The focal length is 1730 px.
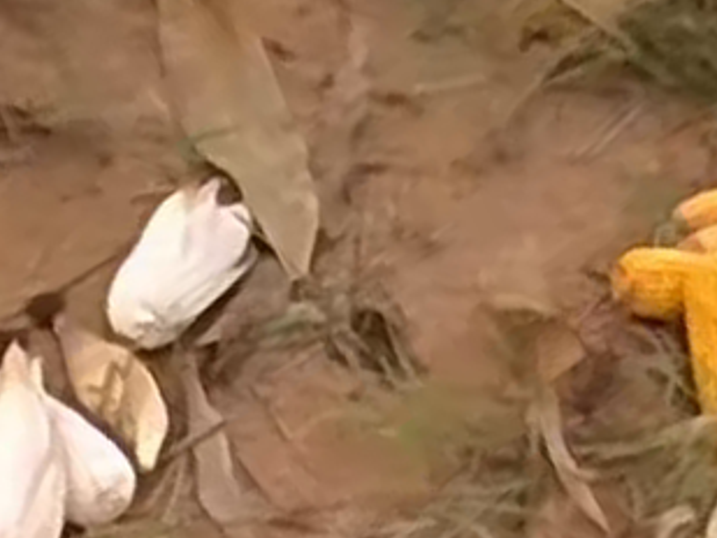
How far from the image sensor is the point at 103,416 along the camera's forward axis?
1.224 m

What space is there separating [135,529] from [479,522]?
238 mm

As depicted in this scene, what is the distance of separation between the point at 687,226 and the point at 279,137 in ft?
1.218

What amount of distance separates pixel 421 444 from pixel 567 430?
13.7 centimetres

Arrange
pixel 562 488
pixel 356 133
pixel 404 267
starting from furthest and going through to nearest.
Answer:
pixel 356 133 → pixel 404 267 → pixel 562 488

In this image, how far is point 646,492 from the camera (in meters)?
1.211

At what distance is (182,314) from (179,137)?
28.5 cm

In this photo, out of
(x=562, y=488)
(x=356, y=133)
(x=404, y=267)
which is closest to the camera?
(x=562, y=488)

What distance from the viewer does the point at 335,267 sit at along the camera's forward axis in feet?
4.619

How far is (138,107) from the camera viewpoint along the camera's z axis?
5.049 feet

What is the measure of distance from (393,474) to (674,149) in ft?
1.717

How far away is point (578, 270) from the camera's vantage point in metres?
1.425

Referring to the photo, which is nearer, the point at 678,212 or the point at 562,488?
the point at 562,488

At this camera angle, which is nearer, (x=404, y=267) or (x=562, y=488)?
(x=562, y=488)

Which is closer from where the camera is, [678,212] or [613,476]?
[613,476]

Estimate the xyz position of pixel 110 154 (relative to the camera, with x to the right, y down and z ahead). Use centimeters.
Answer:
(-21.5, -10.0, 149.0)

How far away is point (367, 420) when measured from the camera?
125.8cm

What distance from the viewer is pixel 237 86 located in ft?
5.371

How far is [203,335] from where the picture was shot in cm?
129.3

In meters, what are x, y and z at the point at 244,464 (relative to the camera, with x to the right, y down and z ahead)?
(-0.081, 0.139, 1.223)

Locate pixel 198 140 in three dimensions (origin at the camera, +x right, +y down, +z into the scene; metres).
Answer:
(-0.146, -0.117, 1.571)

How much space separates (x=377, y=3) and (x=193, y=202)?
0.459 metres

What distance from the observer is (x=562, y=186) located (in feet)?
4.870
